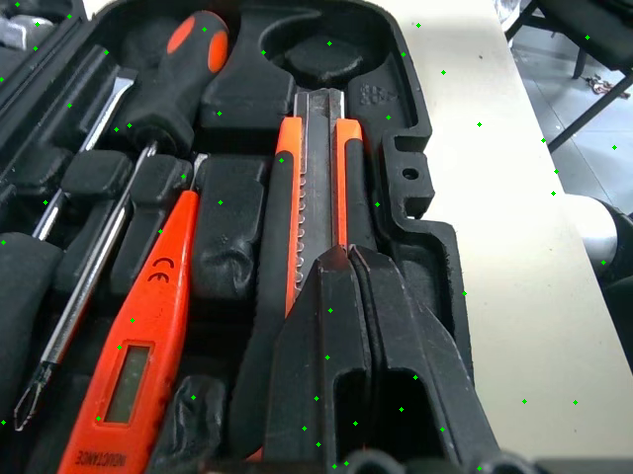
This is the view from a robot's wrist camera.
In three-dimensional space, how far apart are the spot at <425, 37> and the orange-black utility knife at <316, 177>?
approx. 12.2 cm

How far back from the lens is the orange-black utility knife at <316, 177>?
approx. 12.1 cm

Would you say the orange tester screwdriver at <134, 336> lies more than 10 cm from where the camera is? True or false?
false

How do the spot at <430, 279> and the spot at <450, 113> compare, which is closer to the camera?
the spot at <430, 279>

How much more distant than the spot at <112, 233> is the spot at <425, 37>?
approx. 8.7 cm

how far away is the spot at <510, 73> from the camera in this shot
approx. 18.0 cm

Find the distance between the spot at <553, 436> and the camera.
approx. 9.0 cm

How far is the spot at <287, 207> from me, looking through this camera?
approx. 11.0 cm

